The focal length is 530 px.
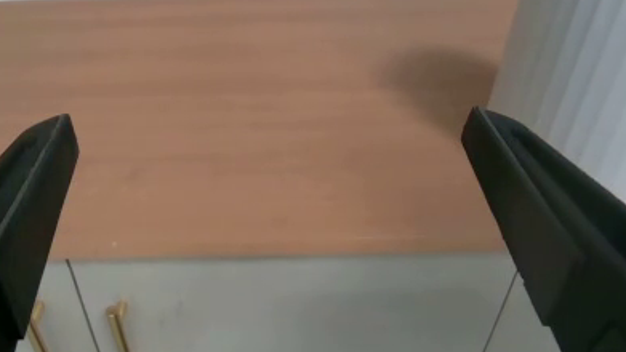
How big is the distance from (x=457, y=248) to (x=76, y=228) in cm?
30.4

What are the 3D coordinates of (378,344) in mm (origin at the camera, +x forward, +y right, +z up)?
(538, 61, -167)

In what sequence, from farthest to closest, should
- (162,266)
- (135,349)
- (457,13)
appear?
(457,13) → (135,349) → (162,266)

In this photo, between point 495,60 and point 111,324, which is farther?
point 495,60

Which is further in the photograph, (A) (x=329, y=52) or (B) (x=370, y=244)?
(A) (x=329, y=52)

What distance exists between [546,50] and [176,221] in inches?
12.46

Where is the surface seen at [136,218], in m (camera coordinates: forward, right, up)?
(0.418, -0.147, -0.035)

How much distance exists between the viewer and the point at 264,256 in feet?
1.359

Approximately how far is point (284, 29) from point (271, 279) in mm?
423

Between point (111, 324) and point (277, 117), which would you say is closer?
point (111, 324)

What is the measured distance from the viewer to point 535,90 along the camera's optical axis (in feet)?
1.442

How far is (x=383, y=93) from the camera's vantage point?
0.604 metres

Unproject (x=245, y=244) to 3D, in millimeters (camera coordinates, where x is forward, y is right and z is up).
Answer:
(407, -54, -53)

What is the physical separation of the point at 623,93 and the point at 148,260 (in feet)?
1.212

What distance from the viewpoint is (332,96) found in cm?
59.2

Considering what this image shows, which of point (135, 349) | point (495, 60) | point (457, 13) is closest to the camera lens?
point (135, 349)

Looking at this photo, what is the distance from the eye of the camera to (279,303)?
0.469 m

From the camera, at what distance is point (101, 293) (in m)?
0.426

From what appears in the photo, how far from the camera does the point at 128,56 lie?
0.654 m

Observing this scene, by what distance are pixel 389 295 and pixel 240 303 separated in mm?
132

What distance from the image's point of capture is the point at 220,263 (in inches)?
16.49

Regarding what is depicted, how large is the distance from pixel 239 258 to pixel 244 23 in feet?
1.477

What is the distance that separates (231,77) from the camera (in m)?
0.620
